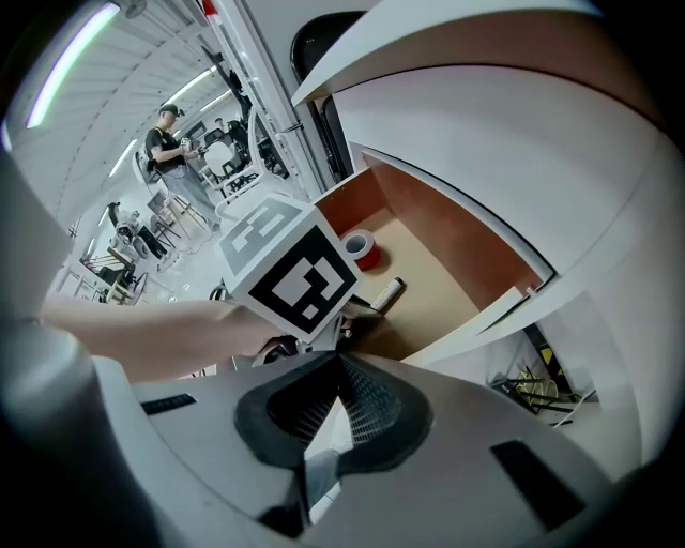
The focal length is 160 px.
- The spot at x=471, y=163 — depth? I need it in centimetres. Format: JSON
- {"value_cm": 7.2}
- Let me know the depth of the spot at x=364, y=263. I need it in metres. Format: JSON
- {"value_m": 0.270}
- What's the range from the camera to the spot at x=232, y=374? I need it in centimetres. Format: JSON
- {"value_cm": 6.6}
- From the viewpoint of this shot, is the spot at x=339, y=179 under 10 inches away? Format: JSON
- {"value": false}
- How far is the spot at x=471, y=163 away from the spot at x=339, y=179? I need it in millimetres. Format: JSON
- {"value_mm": 464}
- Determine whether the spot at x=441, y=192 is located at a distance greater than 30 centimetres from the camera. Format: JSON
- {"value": false}
